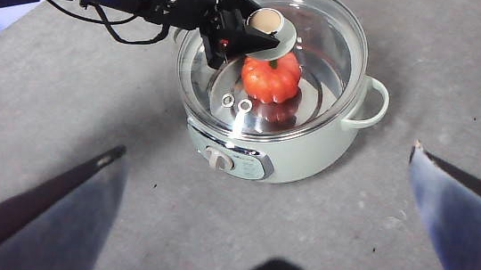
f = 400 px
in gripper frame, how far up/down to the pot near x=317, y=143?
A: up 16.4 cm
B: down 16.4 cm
B
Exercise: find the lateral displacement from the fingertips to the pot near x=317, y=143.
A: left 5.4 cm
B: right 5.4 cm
B
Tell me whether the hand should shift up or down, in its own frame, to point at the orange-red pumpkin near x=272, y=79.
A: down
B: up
A
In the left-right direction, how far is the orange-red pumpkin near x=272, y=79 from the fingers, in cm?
Right 0.3 cm.
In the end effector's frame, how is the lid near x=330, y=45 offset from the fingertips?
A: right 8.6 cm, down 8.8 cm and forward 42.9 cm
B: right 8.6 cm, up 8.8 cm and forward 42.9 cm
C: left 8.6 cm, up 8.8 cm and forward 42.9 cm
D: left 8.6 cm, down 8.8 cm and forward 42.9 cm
A
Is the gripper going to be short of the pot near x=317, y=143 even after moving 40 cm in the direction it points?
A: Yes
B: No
B
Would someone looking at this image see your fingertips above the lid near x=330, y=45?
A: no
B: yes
A
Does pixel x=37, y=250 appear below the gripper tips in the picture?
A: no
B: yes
B
